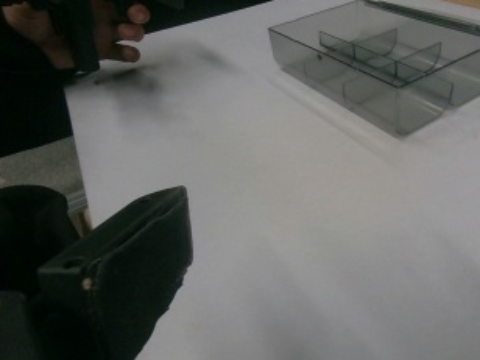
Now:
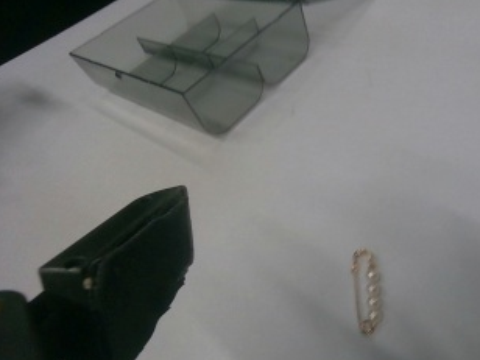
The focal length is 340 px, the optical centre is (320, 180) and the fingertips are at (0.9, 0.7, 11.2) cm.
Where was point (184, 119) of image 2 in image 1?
[366, 111]
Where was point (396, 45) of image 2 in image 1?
out of view
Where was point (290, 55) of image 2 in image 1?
[472, 85]
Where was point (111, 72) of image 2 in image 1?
[313, 52]
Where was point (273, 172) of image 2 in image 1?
[458, 184]
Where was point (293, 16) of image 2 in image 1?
out of view
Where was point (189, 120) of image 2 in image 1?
[373, 114]
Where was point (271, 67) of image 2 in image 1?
[458, 90]
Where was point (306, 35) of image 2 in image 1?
out of view
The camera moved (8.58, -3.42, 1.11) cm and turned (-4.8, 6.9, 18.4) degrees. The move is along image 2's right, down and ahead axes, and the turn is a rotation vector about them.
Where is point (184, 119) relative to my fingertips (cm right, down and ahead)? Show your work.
In image 1: (366, 111)
Lens distortion: small
Corrected for the turn = (366, 111) rotated by (4.8, -6.9, -18.4) degrees = (297, 77)
Shift in x = 297 - 184 = 113 px
Pixels from centre = 297 - 320 = -23 px
Depth = (focal length * move right - pixels from centre * move ahead) / shift = (340 * 8.58 - (-23) * 1.11) / 113 = (2917.2 - (-25.53)) / 113 = 2942.73 / 113 = 26.0 cm
Right of the camera = (x - centre x) * depth / focal length = (184 - 320) * 26.0 / 340 = -10.4 cm
Down from the camera = (y - centre y) * depth / focal length = (119 - 180) * 26.0 / 340 = -4.7 cm
From the fingertips = (right, down, depth) - fingertips = (-10.4, -4.7, 26.0) - (0.9, 0.7, 11.2) = (-11.3, -5.4, 14.8) cm
Between the fingers? no
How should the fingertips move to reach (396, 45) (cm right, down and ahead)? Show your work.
In image 1: out of view, so can't triangulate
Depth by eye: about 27.1 cm
Right of the camera = (x - centre x) * depth / focal length = (396 - 320) * 27.1 / 340 = 6.1 cm
Down from the camera = (y - centre y) * depth / focal length = (45 - 180) * 27.1 / 340 = -10.8 cm
From the fingertips = (right, down, depth) - fingertips = (6.1, -10.8, 27.1) - (0.9, 0.7, 11.2) = (5.2, -11.5, 15.9) cm
Between the fingers? no
